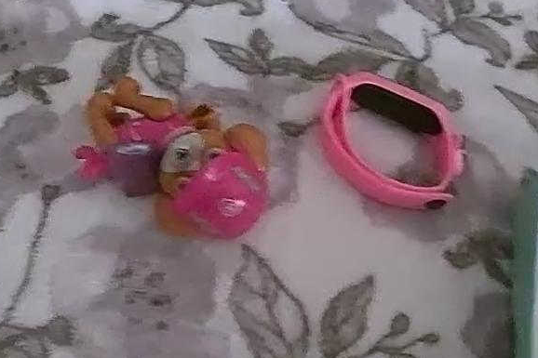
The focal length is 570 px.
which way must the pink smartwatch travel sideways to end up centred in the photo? Left.
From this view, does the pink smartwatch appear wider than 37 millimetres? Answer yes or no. Yes.
